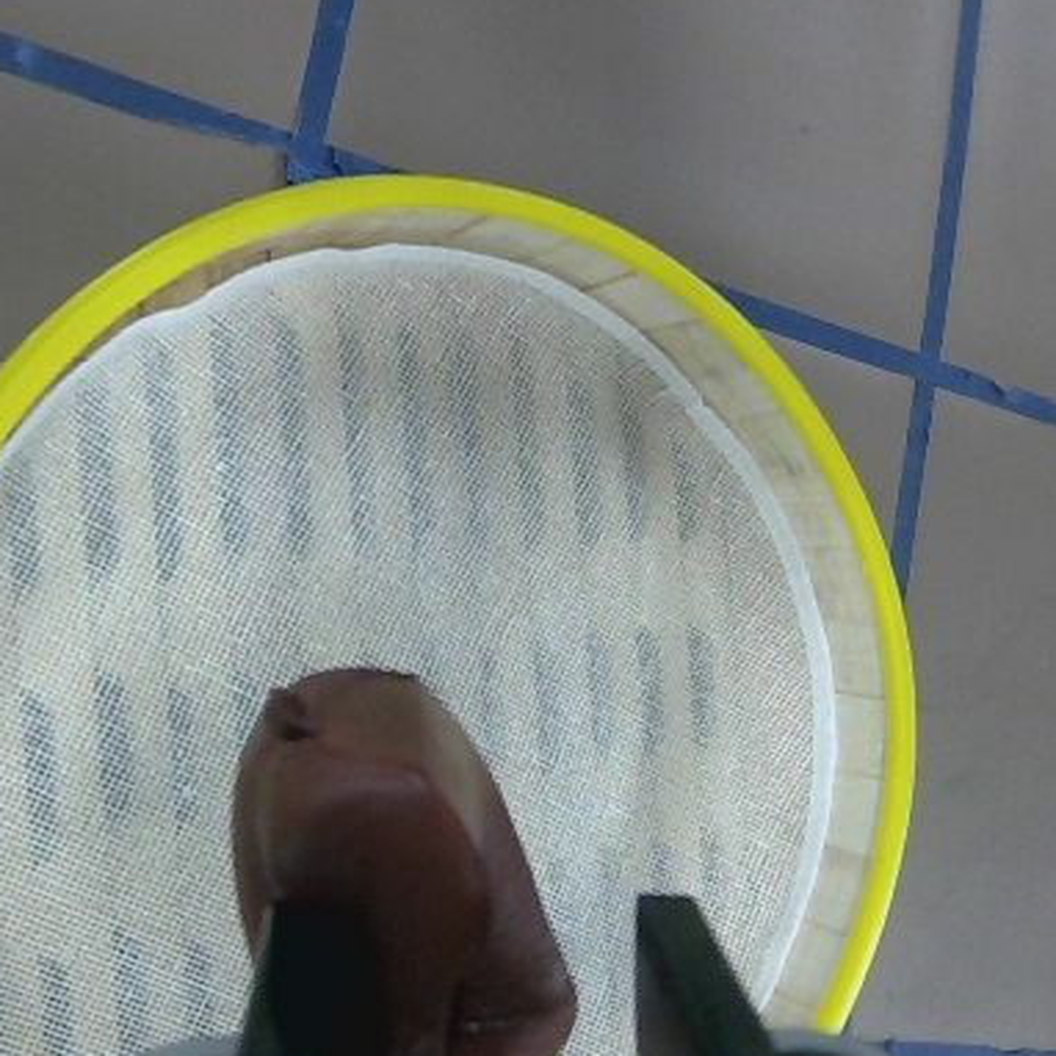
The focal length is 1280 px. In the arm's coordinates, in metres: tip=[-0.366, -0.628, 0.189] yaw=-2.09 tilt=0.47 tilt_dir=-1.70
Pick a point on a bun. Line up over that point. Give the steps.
Bun: at (393, 863)
Where the gripper would land: (482, 981)
Offset right in the picture ≈ -0.016 m
Offset up in the picture ≈ 0.017 m
Picture right, in the arm's axes = (cos(yaw), sin(yaw)) = (cos(-2.09), sin(-2.09)) = (-0.496, -0.868)
Picture up, in the arm's axes = (-sin(yaw), cos(yaw)) = (0.868, -0.496)
Move = offset right * picture right + offset up * picture up = -0.016 * (-0.496, -0.868) + 0.017 * (0.868, -0.496) = (0.023, 0.005) m
New position = tip + move = (-0.366, -0.628) + (0.023, 0.005) = (-0.343, -0.623) m
Distance to move = sqrt(0.023^2 + 0.005^2) = 0.024 m
Lined up already (within 0.02 m)? 0.024 >= 0.02, so no
